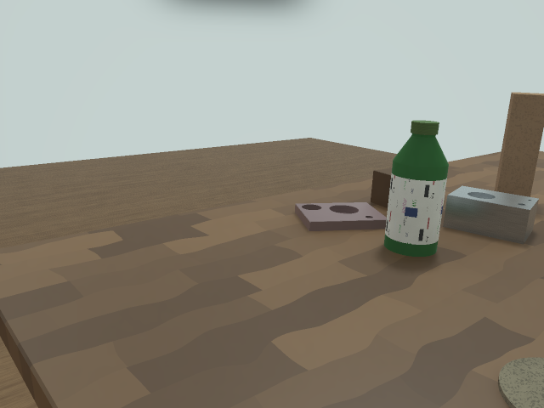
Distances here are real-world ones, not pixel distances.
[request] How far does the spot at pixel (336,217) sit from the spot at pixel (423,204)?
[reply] around 13.8 cm
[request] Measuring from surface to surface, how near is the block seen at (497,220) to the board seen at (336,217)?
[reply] around 8.1 cm
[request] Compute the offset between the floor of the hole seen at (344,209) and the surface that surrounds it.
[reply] around 1.1 cm
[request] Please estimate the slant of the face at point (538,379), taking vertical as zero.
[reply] around 90°
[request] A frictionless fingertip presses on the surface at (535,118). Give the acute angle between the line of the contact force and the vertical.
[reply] around 90°
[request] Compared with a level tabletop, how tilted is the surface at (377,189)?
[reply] around 90°
